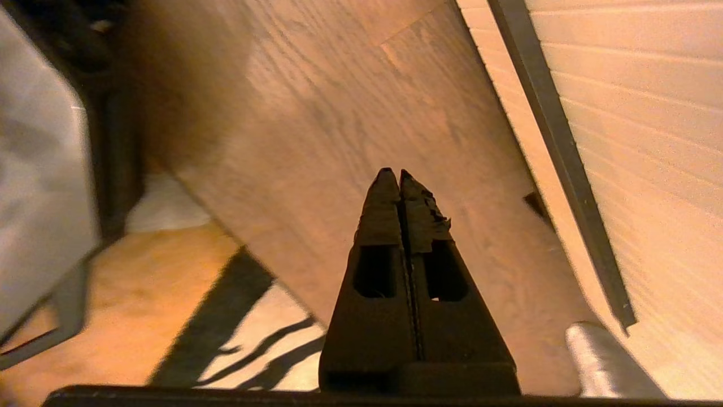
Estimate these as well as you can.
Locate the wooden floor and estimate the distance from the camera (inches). (339,113), 21.1 inches
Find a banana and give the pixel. banana not found
